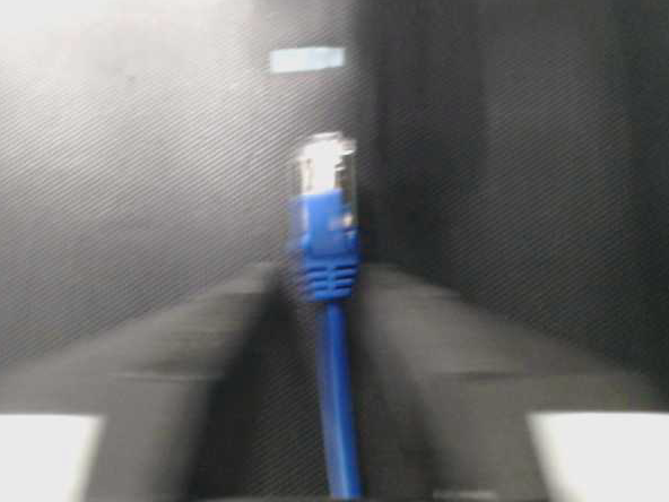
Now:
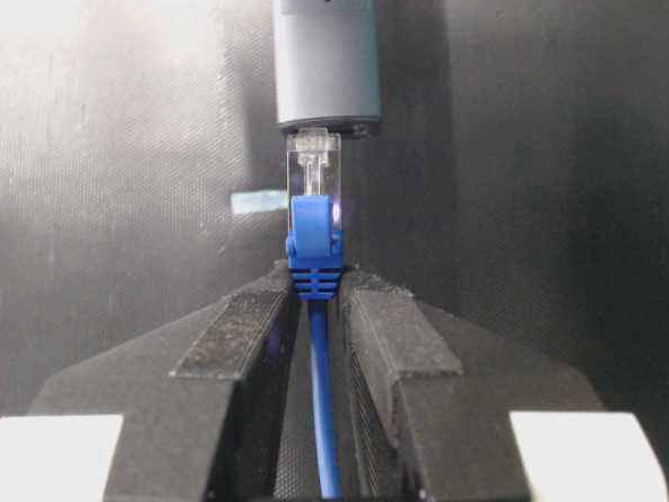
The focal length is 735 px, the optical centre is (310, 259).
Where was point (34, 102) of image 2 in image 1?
out of view
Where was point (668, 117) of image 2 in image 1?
out of view
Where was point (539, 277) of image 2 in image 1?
[658, 154]
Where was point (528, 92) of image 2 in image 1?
out of view
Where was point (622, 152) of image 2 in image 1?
out of view
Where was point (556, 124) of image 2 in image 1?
out of view
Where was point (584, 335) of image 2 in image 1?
out of view
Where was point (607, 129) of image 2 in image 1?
out of view
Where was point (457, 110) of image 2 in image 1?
out of view
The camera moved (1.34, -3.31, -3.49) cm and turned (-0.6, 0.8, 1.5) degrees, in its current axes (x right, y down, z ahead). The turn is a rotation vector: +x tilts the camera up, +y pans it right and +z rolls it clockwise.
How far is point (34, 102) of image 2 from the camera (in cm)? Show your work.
In image 1: out of view, so can't triangulate
Depth: about 22.2 cm
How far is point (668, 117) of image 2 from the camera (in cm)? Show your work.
In image 1: out of view, so can't triangulate
Depth: about 21.2 cm
